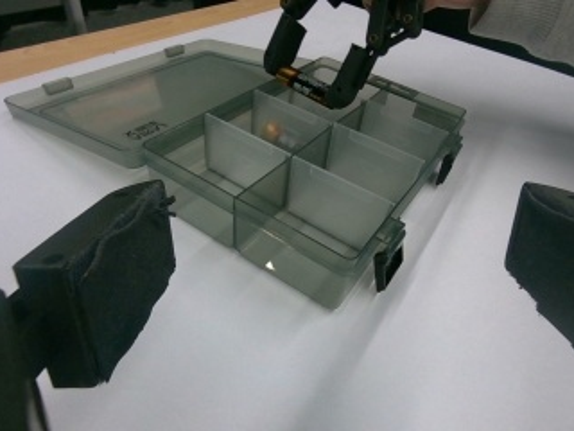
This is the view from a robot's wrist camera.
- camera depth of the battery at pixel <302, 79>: 27 cm
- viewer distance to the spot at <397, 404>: 16 cm
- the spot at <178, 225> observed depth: 23 cm
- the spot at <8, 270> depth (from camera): 19 cm
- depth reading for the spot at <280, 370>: 17 cm
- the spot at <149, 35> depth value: 47 cm
